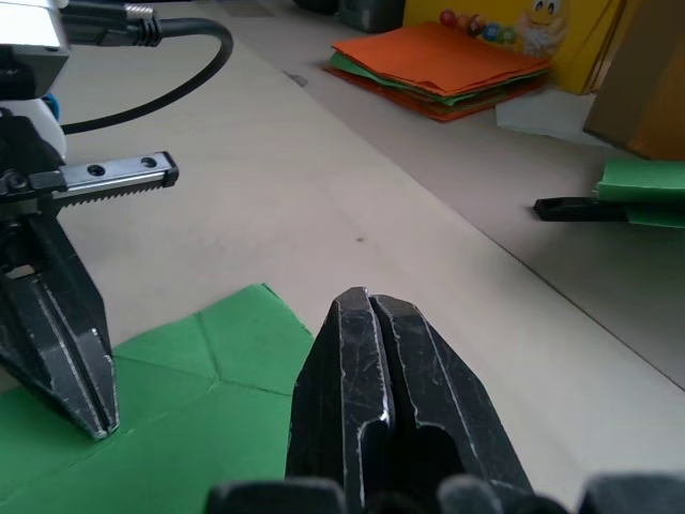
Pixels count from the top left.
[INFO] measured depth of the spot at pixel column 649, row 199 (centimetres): 19
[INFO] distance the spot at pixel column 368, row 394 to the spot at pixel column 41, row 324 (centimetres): 11
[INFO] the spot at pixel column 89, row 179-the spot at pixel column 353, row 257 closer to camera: spot at pixel column 89, row 179
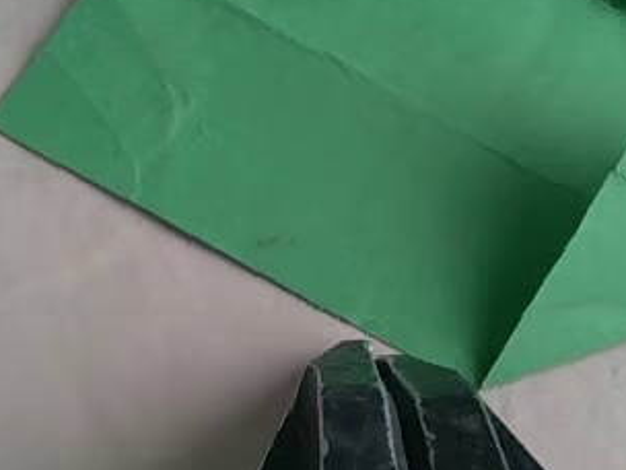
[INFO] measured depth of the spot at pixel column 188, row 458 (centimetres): 10
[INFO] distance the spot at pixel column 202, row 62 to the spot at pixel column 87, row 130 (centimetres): 2
